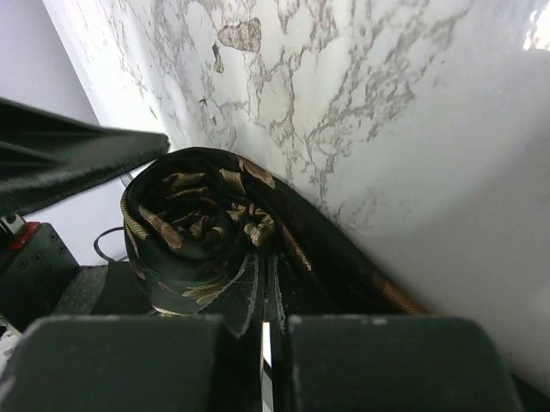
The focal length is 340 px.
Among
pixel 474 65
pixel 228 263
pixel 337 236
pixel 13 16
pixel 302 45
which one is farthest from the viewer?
pixel 13 16

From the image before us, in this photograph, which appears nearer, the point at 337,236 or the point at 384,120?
the point at 384,120

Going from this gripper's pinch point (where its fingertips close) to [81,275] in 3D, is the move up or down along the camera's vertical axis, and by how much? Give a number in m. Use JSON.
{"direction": "down", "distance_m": 0.020}

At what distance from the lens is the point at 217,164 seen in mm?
149

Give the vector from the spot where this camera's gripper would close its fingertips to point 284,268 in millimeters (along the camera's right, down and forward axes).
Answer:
(6, 0, -35)

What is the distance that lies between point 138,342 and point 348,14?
0.069 metres

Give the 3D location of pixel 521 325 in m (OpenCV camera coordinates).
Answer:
(0.051, 0.024, 0.068)

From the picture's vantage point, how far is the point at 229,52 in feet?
0.367

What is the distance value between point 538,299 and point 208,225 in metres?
0.114

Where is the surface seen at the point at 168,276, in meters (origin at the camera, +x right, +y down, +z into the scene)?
(-0.043, 0.029, 0.136)

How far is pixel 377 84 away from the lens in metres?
0.069

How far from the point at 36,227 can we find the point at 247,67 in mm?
146

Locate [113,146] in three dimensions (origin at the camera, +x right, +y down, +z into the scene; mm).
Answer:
(-62, -23, 130)

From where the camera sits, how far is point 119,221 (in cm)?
73.3

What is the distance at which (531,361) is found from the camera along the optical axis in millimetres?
70

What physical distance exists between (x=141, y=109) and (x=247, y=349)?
9.82 inches

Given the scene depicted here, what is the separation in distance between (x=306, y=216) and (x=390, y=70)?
0.059 meters

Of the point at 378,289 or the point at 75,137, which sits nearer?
the point at 378,289

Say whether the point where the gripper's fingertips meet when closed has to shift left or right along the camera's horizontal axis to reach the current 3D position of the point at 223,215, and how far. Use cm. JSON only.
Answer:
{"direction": "left", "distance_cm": 1.9}

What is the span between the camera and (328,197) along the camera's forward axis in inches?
4.10

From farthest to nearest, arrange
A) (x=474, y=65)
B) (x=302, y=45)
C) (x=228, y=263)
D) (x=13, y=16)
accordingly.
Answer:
(x=13, y=16) → (x=228, y=263) → (x=302, y=45) → (x=474, y=65)

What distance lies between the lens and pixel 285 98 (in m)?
0.098

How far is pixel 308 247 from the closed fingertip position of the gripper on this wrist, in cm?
3.2

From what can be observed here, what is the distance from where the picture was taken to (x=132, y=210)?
0.135 meters

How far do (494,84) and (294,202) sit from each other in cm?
7.4

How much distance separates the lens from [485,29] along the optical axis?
4.9 centimetres
